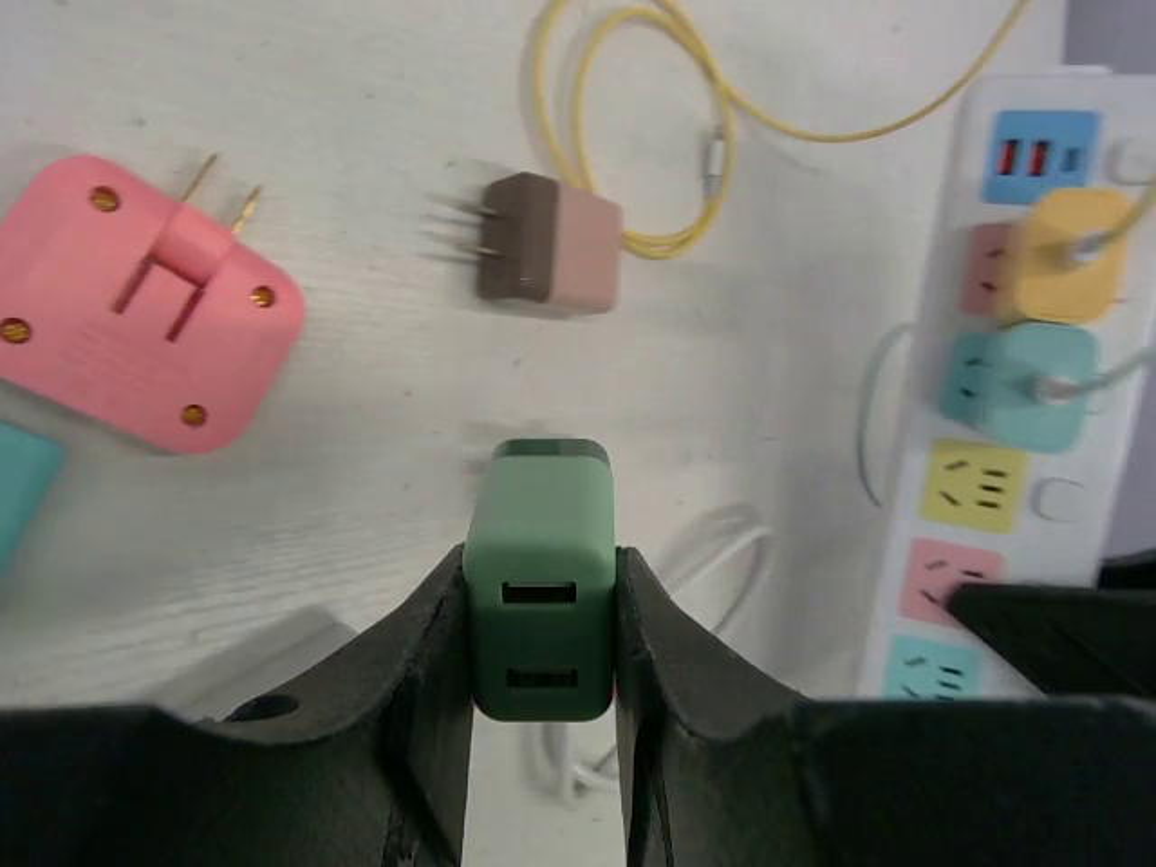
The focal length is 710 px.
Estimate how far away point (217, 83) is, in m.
0.188
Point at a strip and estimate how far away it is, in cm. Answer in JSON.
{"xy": [1012, 506], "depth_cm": 27.0}
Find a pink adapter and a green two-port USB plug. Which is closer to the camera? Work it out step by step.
Pink adapter: at (145, 326), depth ≈ 16.8 cm
Green two-port USB plug: at (539, 607), depth ≈ 11.6 cm
Depths: 11.6 < 16.8
Closer: green two-port USB plug
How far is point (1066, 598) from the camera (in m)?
0.262
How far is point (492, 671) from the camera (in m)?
0.119
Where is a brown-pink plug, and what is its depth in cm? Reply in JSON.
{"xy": [551, 244], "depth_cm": 23.0}
